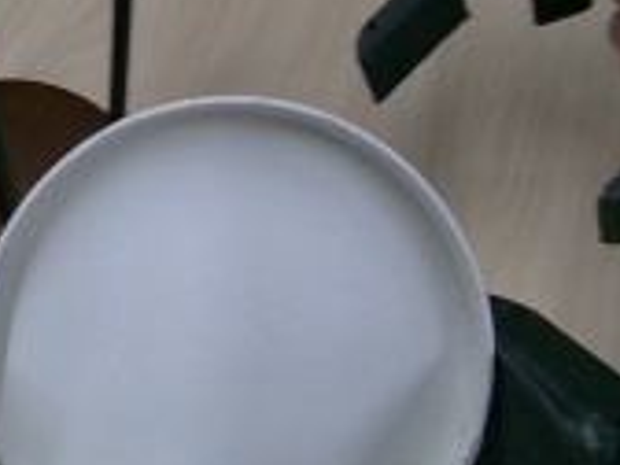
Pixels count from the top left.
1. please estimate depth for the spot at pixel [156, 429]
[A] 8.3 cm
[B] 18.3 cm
A
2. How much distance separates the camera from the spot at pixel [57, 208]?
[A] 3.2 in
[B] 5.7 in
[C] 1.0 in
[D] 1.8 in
A
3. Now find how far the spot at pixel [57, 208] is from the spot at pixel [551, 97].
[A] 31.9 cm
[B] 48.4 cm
A
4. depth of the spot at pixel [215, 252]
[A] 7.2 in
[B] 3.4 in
B
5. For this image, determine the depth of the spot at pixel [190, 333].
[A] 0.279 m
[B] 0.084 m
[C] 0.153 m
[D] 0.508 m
B
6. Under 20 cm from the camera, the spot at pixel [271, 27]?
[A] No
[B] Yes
A
